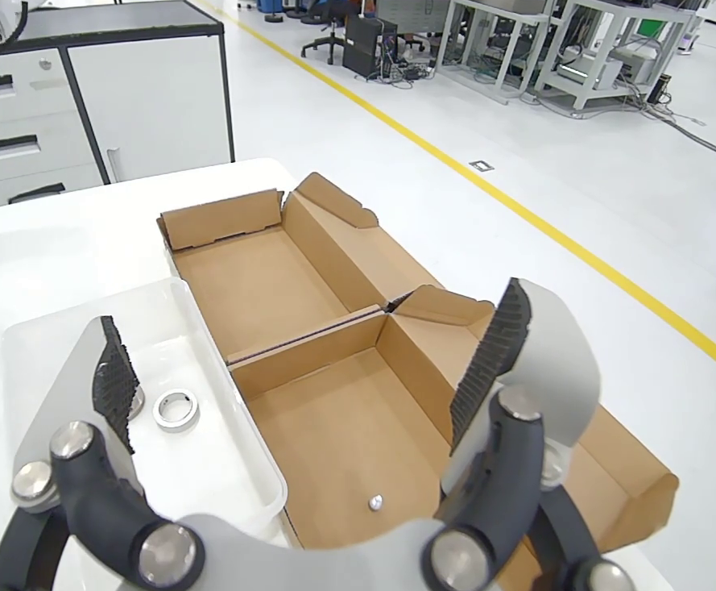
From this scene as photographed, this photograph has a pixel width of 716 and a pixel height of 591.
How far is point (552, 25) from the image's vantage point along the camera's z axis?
346.0cm

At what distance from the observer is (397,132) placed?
272.0cm

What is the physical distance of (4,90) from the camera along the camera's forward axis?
791 mm

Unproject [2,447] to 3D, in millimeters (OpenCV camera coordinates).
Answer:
(-387, 166, 376)

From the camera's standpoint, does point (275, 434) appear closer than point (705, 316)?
Yes

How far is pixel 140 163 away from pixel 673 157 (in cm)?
362.2

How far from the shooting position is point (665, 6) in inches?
127.71

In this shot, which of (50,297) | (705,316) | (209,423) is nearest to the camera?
(209,423)

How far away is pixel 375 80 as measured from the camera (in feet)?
11.32

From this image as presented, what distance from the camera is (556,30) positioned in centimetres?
348.0

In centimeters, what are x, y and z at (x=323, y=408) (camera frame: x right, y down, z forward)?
(-4.6, 13.7, 46.8)

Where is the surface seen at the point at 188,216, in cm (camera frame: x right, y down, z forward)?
(-28.2, -12.8, 60.9)

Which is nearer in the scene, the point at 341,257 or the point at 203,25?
the point at 341,257

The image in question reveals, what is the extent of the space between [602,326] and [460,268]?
0.61 metres

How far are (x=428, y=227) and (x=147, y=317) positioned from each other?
1640 mm

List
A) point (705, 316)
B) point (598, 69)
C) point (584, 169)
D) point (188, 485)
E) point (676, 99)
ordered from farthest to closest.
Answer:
1. point (676, 99)
2. point (598, 69)
3. point (584, 169)
4. point (705, 316)
5. point (188, 485)

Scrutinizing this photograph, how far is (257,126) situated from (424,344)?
256.0 centimetres

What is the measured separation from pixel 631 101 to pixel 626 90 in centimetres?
21.0

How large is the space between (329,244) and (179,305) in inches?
9.61

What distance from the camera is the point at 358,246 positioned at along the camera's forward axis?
669 mm

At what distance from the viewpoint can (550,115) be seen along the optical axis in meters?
3.30

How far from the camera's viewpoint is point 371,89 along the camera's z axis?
329.7cm

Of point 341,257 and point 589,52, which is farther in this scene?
point 589,52
